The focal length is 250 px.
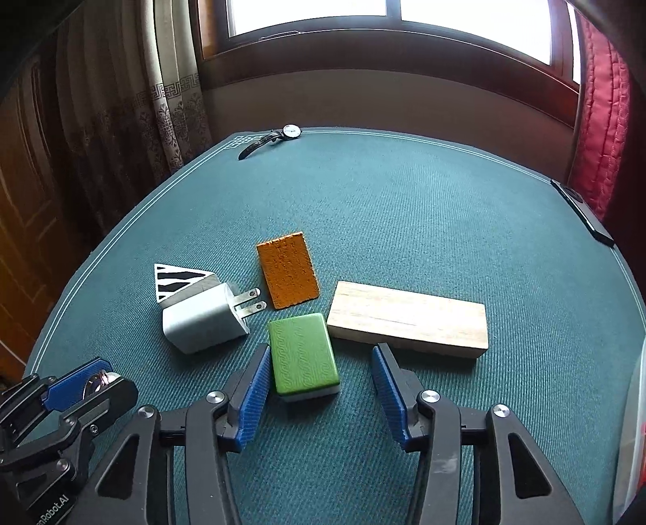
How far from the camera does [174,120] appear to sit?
0.518m

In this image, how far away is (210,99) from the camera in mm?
550

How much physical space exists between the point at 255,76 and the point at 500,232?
68.6cm

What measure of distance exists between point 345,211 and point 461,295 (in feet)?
0.392

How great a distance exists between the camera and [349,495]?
84 mm

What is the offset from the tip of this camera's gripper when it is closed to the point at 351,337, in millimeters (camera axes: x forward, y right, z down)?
(2, 13, -8)

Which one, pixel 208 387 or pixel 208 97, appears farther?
pixel 208 97

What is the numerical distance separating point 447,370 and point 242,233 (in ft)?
0.608

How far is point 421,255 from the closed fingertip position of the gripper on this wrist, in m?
0.101

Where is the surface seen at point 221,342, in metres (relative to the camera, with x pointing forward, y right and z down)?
(0.139, -0.062, 0.035)

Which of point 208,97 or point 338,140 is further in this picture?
point 208,97

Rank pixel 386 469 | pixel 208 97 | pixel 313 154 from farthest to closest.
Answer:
pixel 208 97
pixel 313 154
pixel 386 469

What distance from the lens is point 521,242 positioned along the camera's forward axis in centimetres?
18.0

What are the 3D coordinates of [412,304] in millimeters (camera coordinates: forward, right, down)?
(130, 48, 11)

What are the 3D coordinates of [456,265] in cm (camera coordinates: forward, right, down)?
(16.6, 9.7, -1.4)

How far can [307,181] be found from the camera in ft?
0.833

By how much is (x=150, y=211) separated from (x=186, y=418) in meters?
0.308

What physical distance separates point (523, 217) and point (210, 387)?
0.328 metres

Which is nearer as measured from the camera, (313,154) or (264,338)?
(264,338)

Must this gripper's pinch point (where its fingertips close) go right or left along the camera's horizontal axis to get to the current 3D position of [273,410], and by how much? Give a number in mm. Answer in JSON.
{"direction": "left", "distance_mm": 27}

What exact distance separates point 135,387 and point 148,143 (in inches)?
30.84

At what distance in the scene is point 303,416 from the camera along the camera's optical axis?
0.364 feet

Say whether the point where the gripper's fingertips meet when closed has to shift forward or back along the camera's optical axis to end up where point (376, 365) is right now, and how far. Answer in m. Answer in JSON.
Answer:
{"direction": "back", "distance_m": 0.019}

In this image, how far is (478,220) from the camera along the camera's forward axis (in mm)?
200

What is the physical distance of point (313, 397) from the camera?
11.4 cm

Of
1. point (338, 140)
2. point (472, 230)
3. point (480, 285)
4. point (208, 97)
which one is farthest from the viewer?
point (208, 97)

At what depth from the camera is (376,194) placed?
0.749 ft
